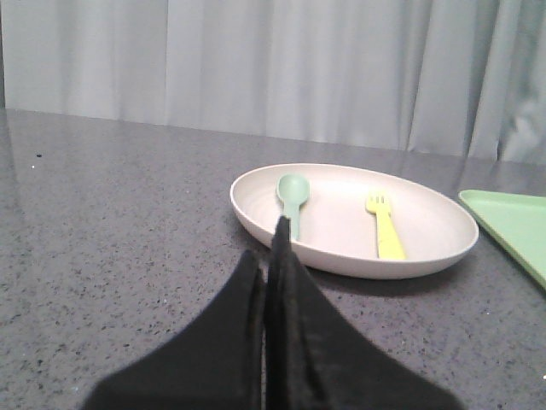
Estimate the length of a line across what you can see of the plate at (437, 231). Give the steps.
Real size: about 20.6 cm
Edge pixels: (232, 203), (475, 240)
Size in the image = sqrt((475 - 232)^2 + (240 - 203)^2) = 246 px
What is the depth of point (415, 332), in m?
0.27
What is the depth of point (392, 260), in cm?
29.1
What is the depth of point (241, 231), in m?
0.38
